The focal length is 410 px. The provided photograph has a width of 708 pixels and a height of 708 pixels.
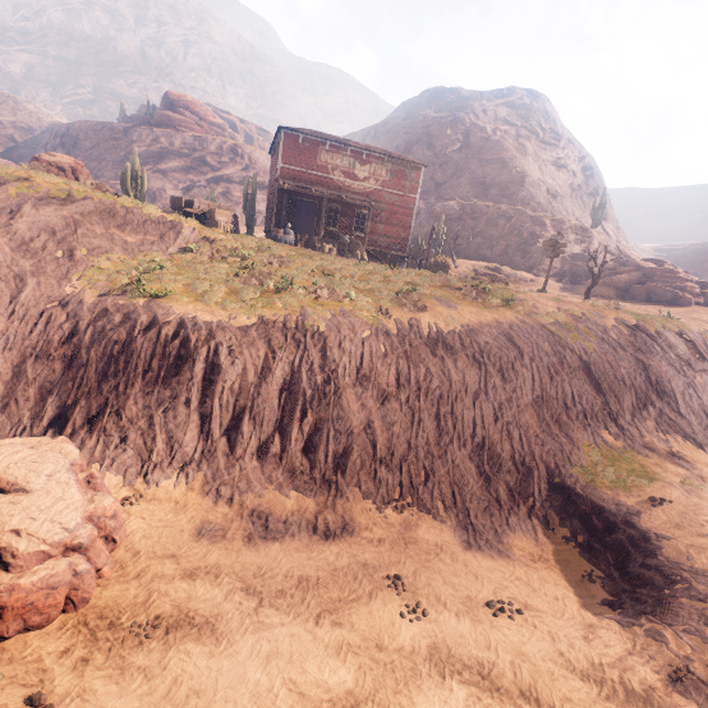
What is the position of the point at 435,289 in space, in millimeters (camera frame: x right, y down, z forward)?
(3933, -3074, 19875)

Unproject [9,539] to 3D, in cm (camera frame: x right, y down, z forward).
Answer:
(-611, 331, 720)

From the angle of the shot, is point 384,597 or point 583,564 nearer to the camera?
point 384,597

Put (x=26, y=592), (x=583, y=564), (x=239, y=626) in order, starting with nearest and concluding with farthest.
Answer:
(x=26, y=592)
(x=239, y=626)
(x=583, y=564)

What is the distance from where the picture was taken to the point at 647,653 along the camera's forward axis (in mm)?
7829

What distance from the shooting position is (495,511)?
12509 mm

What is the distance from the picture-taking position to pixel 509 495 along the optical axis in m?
13.0

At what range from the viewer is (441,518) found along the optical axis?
1202 centimetres

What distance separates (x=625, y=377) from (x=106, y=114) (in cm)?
9387

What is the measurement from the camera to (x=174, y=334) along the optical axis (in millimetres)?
13499

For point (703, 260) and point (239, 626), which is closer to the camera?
point (239, 626)

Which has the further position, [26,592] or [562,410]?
[562,410]

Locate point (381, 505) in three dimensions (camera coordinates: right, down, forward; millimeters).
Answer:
(832, 4572, 12064)

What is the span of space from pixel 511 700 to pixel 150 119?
250 ft

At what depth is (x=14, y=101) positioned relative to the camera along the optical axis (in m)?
66.4

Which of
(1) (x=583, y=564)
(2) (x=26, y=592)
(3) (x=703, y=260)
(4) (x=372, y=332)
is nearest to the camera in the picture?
(2) (x=26, y=592)

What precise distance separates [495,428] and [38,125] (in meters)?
83.4

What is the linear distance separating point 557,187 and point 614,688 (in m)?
60.7

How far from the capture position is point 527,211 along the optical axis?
43668 mm

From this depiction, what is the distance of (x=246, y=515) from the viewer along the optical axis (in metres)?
11.0

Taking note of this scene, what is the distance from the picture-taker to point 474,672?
748 centimetres

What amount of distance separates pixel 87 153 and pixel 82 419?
59.0 meters

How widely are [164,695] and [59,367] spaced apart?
1055 cm
